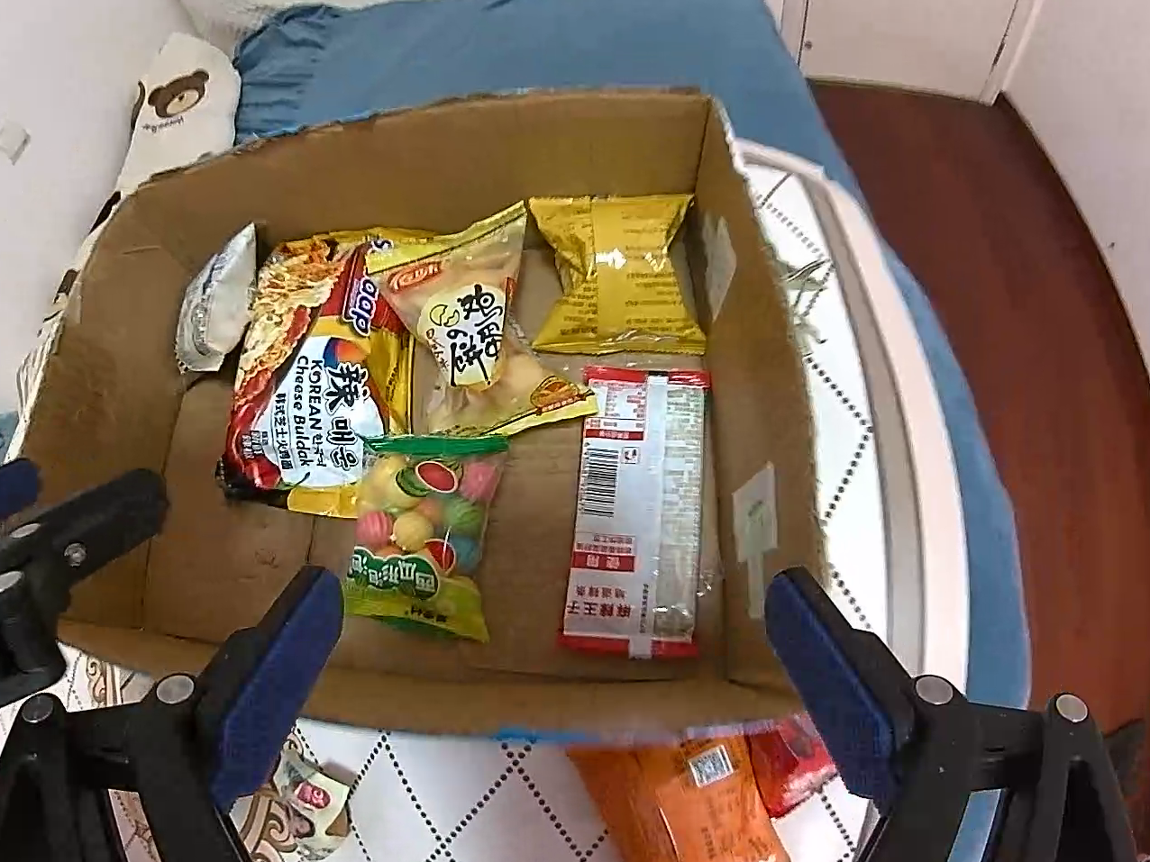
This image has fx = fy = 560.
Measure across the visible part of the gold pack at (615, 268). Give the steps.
True size: about 7.9 cm
Edges: (614, 196), (618, 354)
Size in pixels = sqrt((618 - 614)^2 + (354 - 196)^2) = 158 px
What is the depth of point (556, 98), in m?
0.222
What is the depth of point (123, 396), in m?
0.254
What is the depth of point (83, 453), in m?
0.222
